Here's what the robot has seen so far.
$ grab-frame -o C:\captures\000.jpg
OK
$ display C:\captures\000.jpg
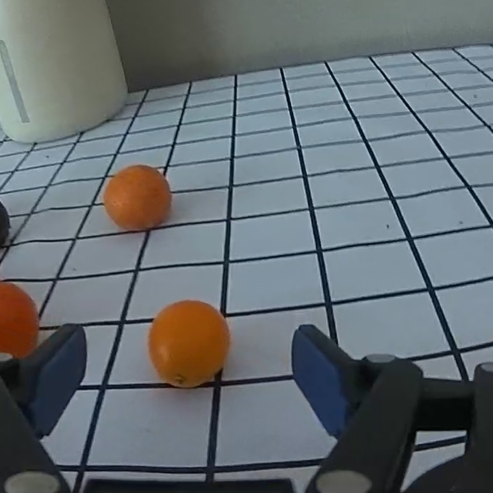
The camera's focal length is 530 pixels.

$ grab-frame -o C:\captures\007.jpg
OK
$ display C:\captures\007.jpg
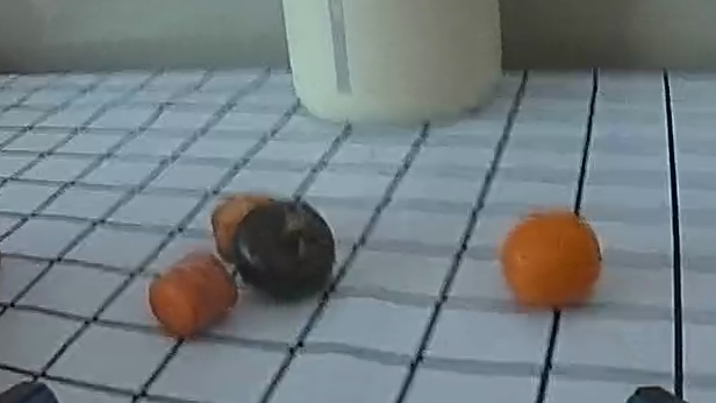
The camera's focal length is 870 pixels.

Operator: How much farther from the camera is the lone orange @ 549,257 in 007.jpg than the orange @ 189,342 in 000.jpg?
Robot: 12.6 centimeters.
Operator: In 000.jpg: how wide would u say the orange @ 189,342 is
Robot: 3.1 centimeters.
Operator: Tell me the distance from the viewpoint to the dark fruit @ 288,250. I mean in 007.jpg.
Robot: 34.3 centimeters.
